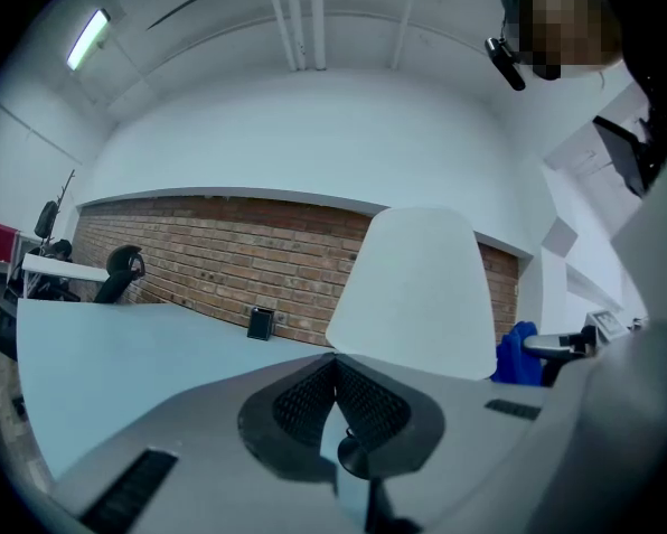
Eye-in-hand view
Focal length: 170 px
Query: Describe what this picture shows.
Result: A wide-angle view from a gripper shows a white panel standing upright in front of it, pale desks, office chairs, a blue cloth-like item on the right, and a white room with a strip of brick wall.
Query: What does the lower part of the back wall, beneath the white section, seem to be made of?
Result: It seems to be made of reddish-brown bricks.
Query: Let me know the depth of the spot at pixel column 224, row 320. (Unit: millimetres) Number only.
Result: 774
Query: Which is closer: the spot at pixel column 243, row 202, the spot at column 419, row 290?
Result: spot at column 419, row 290
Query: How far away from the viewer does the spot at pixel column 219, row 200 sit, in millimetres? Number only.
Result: 890
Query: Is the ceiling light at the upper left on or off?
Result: Switched on
